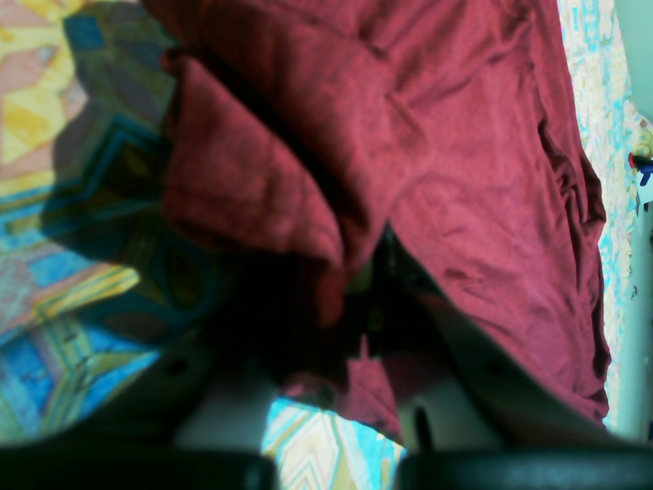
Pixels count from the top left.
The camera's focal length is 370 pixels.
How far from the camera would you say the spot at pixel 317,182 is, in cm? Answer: 8.8 centimeters
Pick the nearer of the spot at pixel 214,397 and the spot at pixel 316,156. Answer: The spot at pixel 214,397
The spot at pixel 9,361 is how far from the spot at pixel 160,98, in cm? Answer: 7.5 centimeters
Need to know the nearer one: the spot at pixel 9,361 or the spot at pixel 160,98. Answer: The spot at pixel 9,361
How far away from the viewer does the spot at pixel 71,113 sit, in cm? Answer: 9.4 centimeters
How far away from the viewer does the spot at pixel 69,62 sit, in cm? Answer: 9.4 centimeters
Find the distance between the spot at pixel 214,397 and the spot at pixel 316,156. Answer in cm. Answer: 5.5 centimeters
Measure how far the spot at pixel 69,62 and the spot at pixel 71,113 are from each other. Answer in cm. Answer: 1.3 centimeters
